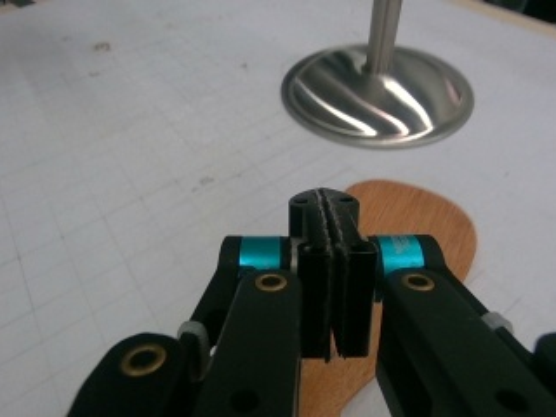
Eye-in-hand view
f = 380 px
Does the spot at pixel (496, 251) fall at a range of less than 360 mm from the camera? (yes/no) yes
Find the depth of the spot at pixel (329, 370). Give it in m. About 0.159 m.
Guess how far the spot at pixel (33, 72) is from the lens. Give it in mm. It's about 351 mm away.
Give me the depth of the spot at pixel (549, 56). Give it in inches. It's roughly 12.7 in from the lens.
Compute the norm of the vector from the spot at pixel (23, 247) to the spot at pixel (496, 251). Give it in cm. 25.7 cm
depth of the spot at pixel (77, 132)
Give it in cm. Roughly 28.2 cm from the viewpoint.
